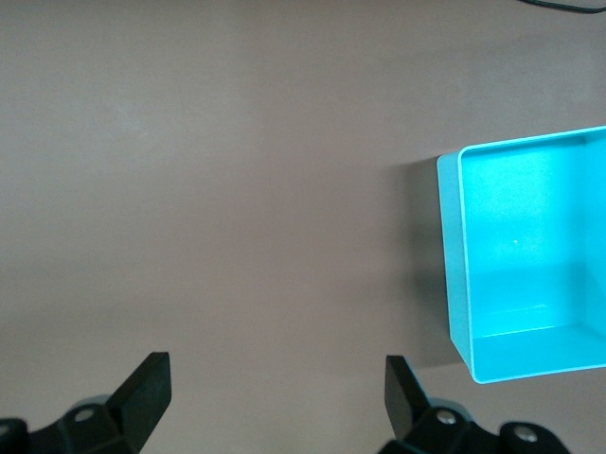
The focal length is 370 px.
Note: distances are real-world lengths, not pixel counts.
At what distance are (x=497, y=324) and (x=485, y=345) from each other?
0.147 ft

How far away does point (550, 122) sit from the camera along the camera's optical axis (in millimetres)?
534

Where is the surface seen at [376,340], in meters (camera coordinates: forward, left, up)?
(0.595, -0.116, -0.182)

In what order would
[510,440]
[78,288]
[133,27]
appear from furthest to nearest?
[78,288]
[133,27]
[510,440]

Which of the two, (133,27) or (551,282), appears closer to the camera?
(133,27)

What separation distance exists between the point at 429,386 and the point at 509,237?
27.8 centimetres

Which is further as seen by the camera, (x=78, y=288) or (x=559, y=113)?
(x=78, y=288)

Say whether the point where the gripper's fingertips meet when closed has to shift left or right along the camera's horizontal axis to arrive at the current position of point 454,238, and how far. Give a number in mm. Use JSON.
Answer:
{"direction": "right", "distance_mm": 216}

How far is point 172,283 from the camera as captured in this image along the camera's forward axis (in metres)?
0.575

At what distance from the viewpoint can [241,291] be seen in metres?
0.578

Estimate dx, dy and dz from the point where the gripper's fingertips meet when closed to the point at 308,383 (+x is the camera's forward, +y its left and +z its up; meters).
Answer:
(0.445, -0.016, -0.199)

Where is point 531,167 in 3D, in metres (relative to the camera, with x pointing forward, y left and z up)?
(0.546, -0.340, 0.091)

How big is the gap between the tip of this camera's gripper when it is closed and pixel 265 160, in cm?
41.3

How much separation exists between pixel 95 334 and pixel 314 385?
369mm

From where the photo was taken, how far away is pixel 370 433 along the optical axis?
2.059 feet

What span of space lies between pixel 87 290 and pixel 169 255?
0.483 feet

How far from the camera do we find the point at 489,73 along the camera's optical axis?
52.1 cm

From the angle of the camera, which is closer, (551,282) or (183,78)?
(183,78)

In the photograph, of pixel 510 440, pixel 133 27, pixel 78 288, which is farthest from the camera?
pixel 78 288

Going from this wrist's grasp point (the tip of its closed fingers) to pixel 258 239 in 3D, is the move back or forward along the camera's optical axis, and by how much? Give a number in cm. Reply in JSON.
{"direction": "forward", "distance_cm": 39.9}

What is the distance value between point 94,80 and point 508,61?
593mm

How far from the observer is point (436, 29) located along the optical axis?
510 millimetres

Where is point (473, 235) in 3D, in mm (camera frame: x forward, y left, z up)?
(564, -261, -12)

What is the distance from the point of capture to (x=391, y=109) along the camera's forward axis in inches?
20.83

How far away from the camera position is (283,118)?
0.530 metres

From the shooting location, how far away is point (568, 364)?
0.502m

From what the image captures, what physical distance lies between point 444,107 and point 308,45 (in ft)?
0.704
